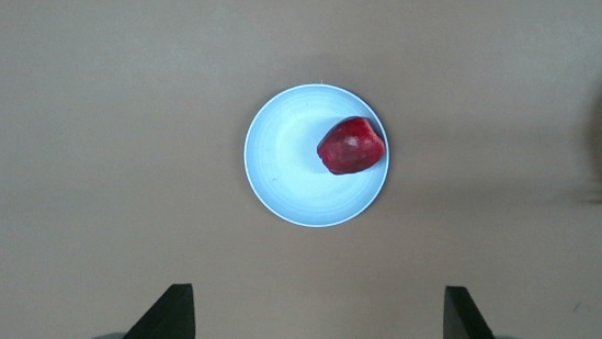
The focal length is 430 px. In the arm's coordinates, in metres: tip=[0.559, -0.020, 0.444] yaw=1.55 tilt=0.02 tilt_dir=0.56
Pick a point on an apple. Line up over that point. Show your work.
Apple: at (350, 148)
Going straight down, the gripper lands at: (334, 167)
Error right in the image ≈ 0.020 m
Error up in the image ≈ 0.024 m
Image right, in the arm's axes = (cos(yaw), sin(yaw)) = (cos(1.55), sin(1.55)) = (0.021, 1.000)
Image up, in the arm's axes = (-sin(yaw), cos(yaw)) = (-1.000, 0.021)
Move = error right × image right + error up × image up = 0.020 × (0.021, 1.000) + 0.024 × (-1.000, 0.021) = (-0.024, 0.021) m
New position = tip + move = (0.559, -0.020) + (-0.024, 0.021) = (0.535, 0.001) m
Distance to move = √((-0.024)² + 0.021²) = 0.032 m
Lined up before moving (within 0.02 m)? 0.032 ≥ 0.02, so no
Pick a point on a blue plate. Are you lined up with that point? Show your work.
Blue plate: at (290, 178)
Going straight down, the gripper lands at: (334, 167)
Error right in the image ≈ -0.065 m
Error up in the image ≈ -0.022 m
Image right, in the arm's axes = (cos(yaw), sin(yaw)) = (cos(1.55), sin(1.55)) = (0.021, 1.000)
Image up, in the arm's axes = (-sin(yaw), cos(yaw)) = (-1.000, 0.021)
Move = error right × image right + error up × image up = -0.065 × (0.021, 1.000) + (-0.022) × (-1.000, 0.021) = (0.021, -0.065) m
New position = tip + move = (0.559, -0.020) + (0.021, -0.065) = (0.580, -0.085) m
Distance to move = √(0.021² + (-0.065)²) = 0.068 m
Lined up (within 0.02 m)? 0.068 ≥ 0.02, so no
